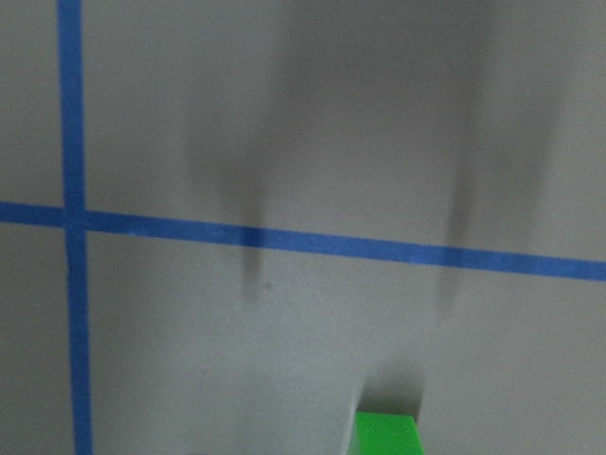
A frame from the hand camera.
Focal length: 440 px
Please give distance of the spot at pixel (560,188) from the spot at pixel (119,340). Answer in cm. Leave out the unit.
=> 23.2
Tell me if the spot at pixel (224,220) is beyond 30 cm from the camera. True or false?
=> false
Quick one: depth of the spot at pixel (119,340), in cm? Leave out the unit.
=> 22.9
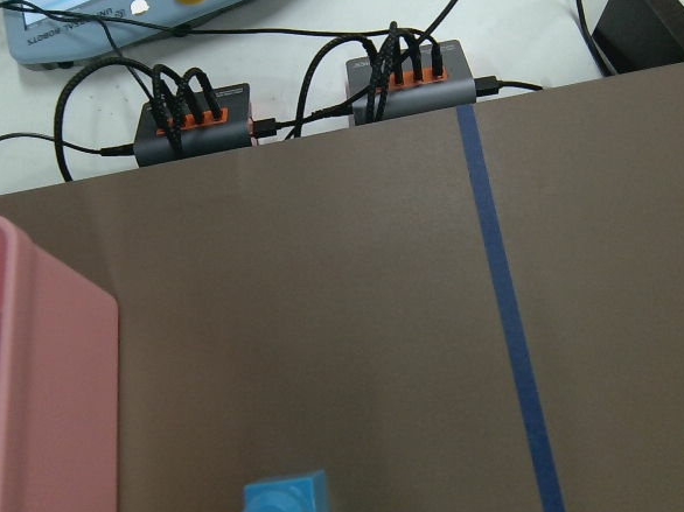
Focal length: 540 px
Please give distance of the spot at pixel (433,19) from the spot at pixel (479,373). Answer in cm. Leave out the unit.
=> 32.8
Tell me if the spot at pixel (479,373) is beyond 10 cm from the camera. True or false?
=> true
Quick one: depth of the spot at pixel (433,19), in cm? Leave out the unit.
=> 46.9
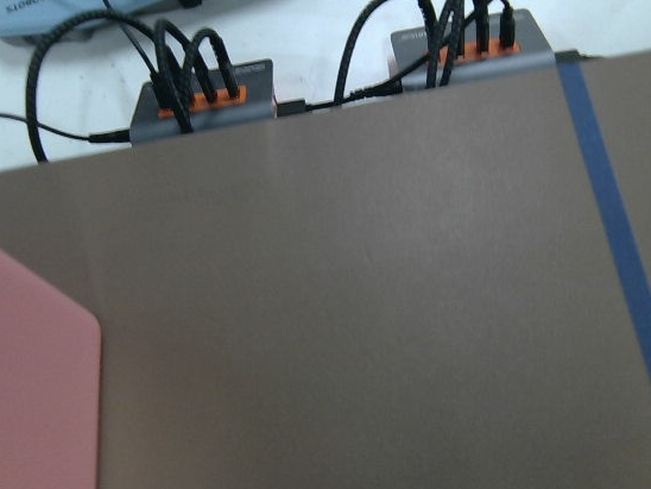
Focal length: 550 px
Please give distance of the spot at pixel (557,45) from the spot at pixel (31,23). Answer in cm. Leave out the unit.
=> 37.6
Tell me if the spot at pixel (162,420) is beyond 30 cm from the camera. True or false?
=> false
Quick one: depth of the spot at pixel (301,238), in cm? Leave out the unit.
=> 23.5
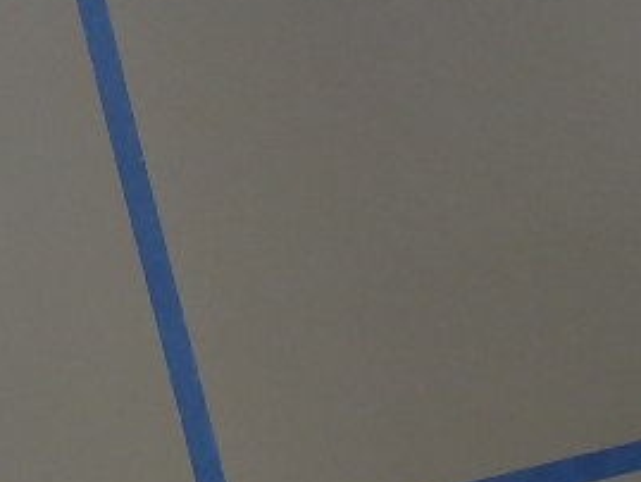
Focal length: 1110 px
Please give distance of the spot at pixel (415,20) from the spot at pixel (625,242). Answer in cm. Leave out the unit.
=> 10.4
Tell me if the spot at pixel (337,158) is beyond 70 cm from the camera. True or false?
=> false
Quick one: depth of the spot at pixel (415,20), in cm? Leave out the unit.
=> 38.9
